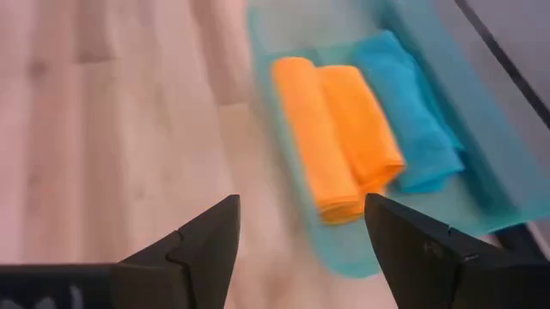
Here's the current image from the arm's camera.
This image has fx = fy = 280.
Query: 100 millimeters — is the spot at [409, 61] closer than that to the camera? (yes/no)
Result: No.
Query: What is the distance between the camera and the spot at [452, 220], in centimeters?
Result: 25.8 centimeters from the camera.
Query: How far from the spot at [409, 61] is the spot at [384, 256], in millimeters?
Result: That's roughly 264 millimeters.
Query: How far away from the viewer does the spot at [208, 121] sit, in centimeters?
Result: 27.8 centimeters, roughly.
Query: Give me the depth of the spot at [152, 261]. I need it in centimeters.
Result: It's roughly 5.7 centimeters from the lens.
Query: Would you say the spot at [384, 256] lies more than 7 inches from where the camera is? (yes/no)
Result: No.
